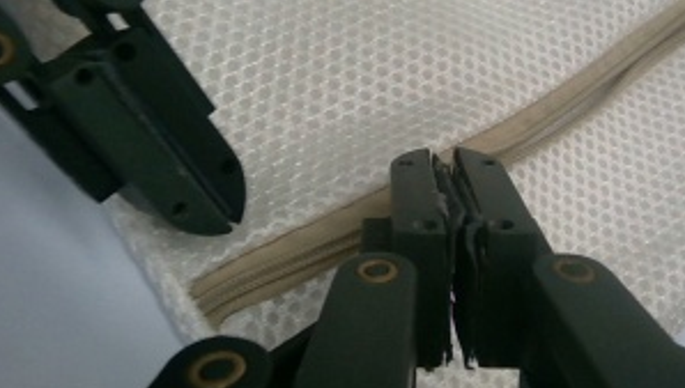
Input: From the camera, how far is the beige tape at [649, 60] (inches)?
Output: 5.6 in.
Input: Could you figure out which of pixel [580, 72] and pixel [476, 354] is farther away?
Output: Pixel [580, 72].
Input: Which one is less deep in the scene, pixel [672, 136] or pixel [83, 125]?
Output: Pixel [83, 125].
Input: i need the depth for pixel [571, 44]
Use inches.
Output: 5.4 in.
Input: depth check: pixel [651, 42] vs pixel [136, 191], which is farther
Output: Pixel [651, 42].
